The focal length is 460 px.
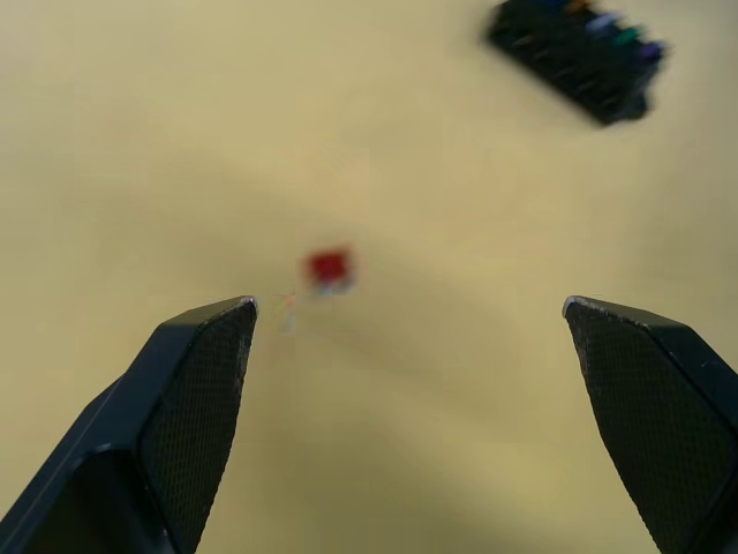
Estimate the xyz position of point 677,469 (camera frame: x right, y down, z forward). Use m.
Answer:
(0.046, 0.030, 0.066)

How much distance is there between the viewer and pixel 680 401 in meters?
0.07

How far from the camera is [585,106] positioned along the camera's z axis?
257mm

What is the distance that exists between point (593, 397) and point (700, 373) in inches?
1.15

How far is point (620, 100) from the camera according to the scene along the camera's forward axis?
9.67 inches

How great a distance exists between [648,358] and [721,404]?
14mm

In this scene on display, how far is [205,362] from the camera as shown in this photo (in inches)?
2.89

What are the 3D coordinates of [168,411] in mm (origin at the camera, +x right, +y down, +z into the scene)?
(-27, 19, 61)

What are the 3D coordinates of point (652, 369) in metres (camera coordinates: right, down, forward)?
(0.046, 0.016, 0.071)

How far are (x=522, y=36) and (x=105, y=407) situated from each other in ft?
0.92

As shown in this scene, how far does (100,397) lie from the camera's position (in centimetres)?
6.2

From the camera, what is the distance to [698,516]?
6.2 centimetres

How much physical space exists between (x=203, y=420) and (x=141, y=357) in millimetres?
14

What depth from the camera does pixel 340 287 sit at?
0.19m

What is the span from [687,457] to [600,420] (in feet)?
0.08

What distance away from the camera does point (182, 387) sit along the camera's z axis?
65 millimetres

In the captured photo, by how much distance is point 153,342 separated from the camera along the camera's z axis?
71 millimetres

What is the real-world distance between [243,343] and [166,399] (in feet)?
0.11
